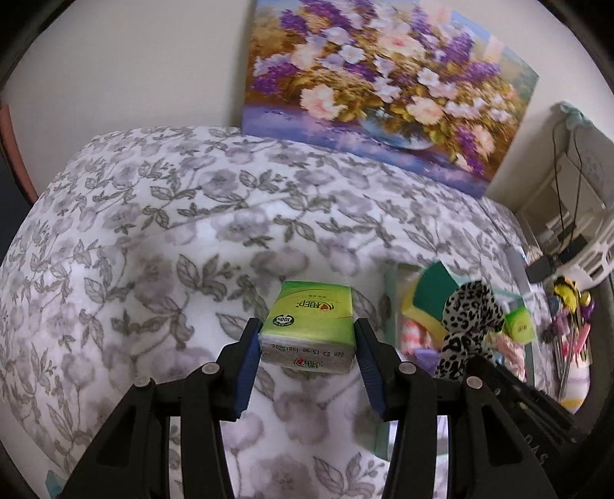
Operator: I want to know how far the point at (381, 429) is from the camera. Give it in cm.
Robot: It's 18.4 centimetres away.
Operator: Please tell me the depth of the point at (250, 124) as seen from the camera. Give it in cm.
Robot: Maybe 40.8 centimetres.
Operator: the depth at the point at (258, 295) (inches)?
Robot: Maybe 10.1 inches.
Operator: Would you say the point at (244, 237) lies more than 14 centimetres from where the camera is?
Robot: Yes.
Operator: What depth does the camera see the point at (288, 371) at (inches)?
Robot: The depth is 8.6 inches.
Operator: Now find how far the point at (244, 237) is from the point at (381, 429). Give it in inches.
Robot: Around 10.8 inches, point to point.
